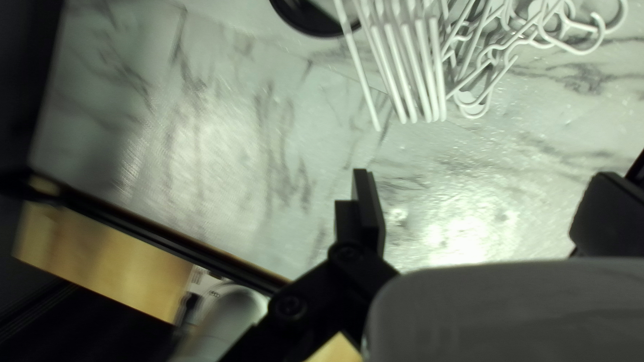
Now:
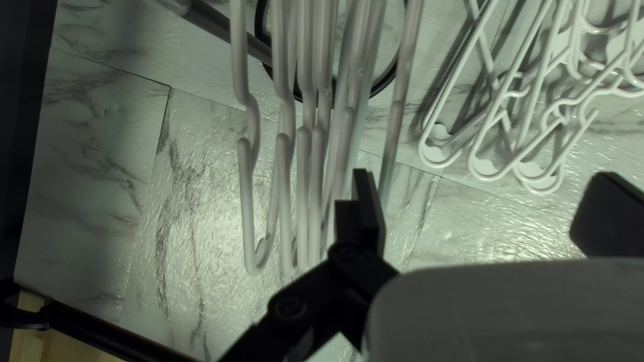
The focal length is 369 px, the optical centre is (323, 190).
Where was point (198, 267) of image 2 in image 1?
[199, 162]
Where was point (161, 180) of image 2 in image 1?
[171, 86]
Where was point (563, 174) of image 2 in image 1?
[489, 104]
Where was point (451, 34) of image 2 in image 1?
out of view
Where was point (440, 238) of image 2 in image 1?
[395, 148]
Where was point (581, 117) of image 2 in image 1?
[505, 60]
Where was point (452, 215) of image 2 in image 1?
[406, 131]
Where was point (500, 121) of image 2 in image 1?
[449, 58]
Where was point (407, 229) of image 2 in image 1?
[371, 140]
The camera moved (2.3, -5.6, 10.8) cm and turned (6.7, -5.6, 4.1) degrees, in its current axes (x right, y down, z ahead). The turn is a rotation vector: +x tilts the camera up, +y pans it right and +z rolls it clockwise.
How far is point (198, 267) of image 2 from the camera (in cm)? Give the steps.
Match in image 1: (199, 162)
Lens distortion: small
Without the rotation = (199, 162) rotated by (-6.7, 5.6, -4.1) degrees = (238, 213)
Shift in y = 213 - 267 = -54 px
Pixels from centre = 213 - 190 = 23 px
Depth = (focal length * move down - pixels from centre * move ahead) / shift = (369 * (-5.6) - 23 * 10.8) / (-54) = (-2066.4 - 248.4) / (-54) = -2314.8 / (-54) = 42.9 cm
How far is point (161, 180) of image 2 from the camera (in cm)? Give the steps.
Match in image 1: (171, 86)
Lens distortion: small
Without the rotation = (171, 86) rotated by (-6.7, 5.6, -4.1) degrees = (210, 143)
Shift in x = 210 - 161 = 49 px
Pixels from centre = 210 - 323 = -113 px
Depth = (focal length * move right - pixels from centre * move ahead) / shift = (369 * 2.3 - (-113) * 10.8) / 49 = (848.7 - (-1220.4)) / 49 = 2069.1 / 49 = 42.2 cm
